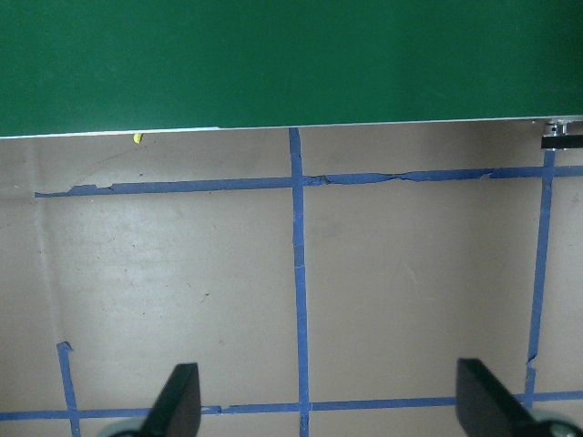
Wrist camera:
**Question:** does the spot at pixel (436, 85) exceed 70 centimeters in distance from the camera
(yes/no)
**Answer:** no

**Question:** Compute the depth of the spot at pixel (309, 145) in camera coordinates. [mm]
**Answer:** 399 millimeters

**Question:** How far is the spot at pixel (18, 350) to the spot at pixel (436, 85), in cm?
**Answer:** 48.1 centimeters

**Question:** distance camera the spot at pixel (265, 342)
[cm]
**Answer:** 44.0 centimeters

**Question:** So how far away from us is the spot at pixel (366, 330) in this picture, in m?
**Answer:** 0.437 meters

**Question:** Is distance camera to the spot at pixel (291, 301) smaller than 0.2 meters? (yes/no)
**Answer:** no

